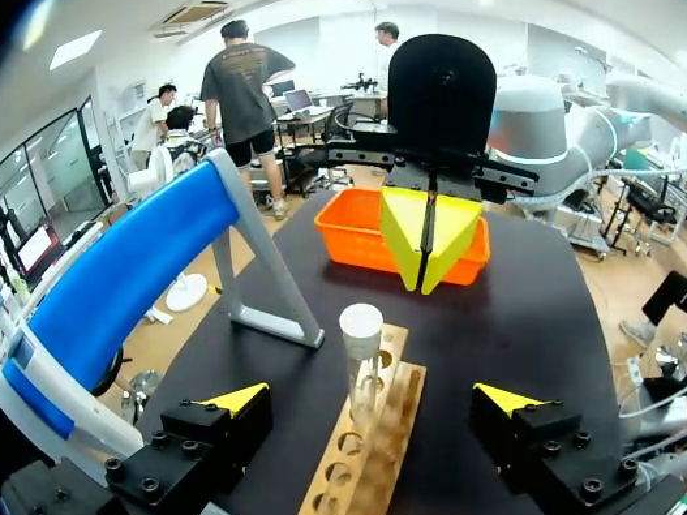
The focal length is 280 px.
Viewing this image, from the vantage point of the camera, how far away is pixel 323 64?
4452mm

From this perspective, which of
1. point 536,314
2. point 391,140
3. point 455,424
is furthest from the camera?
point 536,314

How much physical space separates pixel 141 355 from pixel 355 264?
64.48 inches

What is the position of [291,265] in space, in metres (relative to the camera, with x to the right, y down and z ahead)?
(-0.100, 0.014, 0.525)

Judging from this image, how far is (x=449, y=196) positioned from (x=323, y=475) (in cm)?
22.0

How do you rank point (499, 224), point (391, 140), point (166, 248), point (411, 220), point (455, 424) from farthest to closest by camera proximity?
point (499, 224) > point (455, 424) > point (166, 248) > point (391, 140) > point (411, 220)

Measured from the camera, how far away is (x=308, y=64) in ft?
14.90

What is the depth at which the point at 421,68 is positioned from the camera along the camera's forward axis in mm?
132

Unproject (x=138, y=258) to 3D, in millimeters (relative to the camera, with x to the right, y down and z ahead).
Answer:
(-158, -4, 171)

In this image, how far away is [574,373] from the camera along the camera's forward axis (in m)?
0.27

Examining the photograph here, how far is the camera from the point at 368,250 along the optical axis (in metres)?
0.47

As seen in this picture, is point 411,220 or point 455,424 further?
point 455,424

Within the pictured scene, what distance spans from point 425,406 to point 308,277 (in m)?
0.30

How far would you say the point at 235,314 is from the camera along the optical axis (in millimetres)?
415

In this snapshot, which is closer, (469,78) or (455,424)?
(469,78)

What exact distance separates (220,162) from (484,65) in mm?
232

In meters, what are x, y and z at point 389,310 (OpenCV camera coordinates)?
(0.069, 0.081, 0.413)

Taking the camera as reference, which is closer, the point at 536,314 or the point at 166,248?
the point at 166,248

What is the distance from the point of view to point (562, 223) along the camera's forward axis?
1.60m

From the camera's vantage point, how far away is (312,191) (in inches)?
101.96

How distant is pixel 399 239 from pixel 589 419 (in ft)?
1.28

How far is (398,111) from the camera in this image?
156 mm

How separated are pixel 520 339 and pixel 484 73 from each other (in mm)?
367
